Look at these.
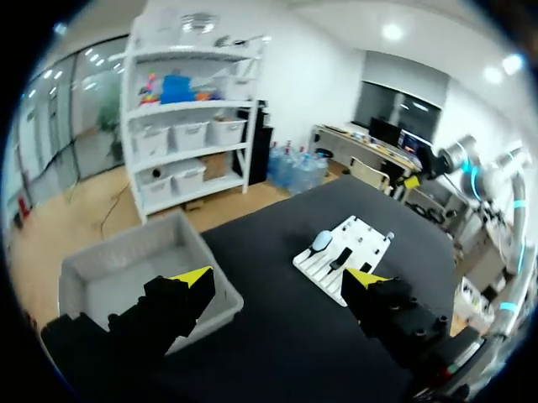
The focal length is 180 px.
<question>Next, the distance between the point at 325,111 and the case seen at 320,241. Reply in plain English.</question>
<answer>They're about 2.89 metres apart.</answer>
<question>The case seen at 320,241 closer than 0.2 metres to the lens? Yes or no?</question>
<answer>No</answer>
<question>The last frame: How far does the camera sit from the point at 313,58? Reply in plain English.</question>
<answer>Maybe 1.85 metres.</answer>
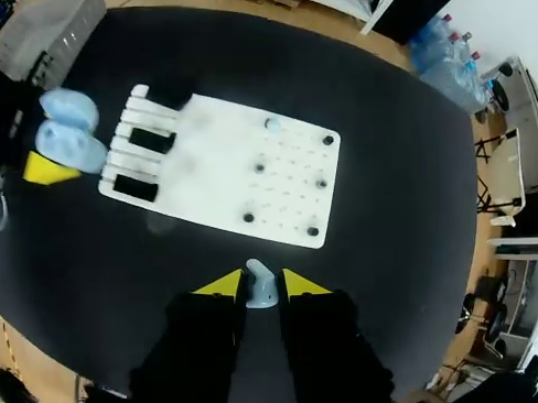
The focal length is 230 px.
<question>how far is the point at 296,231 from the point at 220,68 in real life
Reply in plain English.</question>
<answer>Roughly 0.25 metres in a straight line.</answer>
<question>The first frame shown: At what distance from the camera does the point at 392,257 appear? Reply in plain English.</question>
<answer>Roughly 0.41 metres from the viewpoint.</answer>
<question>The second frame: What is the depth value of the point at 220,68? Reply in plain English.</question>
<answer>0.29 metres from the camera.</answer>
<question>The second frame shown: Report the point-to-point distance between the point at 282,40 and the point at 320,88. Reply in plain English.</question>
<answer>It comes to 0.11 metres.</answer>
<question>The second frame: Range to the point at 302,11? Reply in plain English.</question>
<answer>It's roughly 1.19 metres from the lens.</answer>
